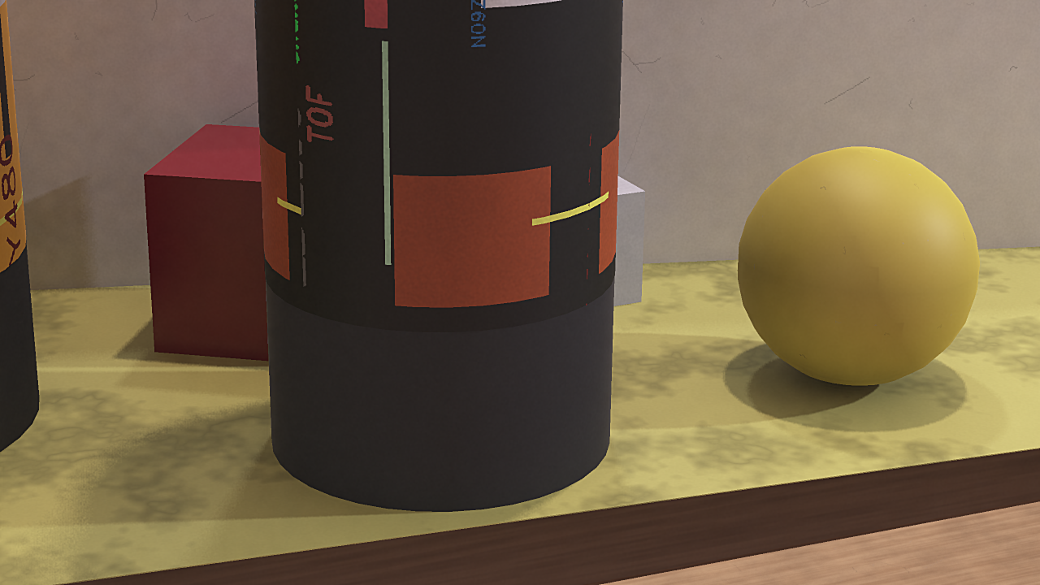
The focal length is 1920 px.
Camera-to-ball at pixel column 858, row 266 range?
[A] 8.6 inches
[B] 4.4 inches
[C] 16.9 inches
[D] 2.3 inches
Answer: [C]
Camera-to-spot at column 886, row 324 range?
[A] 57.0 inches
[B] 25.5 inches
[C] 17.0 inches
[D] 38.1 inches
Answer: [C]
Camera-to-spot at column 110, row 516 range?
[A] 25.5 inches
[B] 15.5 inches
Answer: [B]
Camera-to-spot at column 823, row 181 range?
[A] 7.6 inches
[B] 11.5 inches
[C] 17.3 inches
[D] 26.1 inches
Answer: [C]
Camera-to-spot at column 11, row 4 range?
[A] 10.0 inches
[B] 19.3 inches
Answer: [B]
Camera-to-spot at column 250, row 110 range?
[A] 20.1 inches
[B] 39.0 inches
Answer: [A]
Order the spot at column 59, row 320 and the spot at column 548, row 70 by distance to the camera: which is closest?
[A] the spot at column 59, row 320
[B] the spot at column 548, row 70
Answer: [B]
